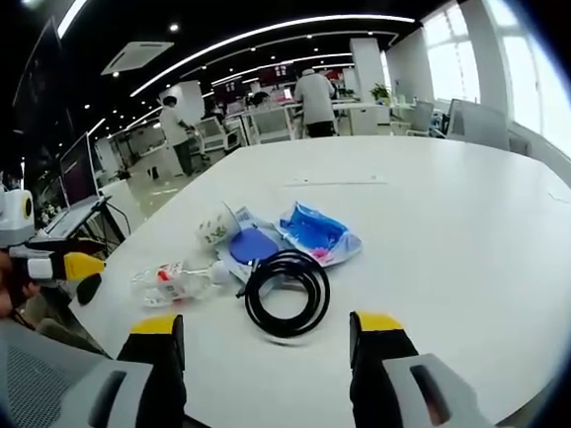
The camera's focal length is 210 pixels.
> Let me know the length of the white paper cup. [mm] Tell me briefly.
A ruler laid along the white paper cup would read about 78 mm.
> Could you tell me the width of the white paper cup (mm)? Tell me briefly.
Width-wise, the white paper cup comes in at 50 mm.
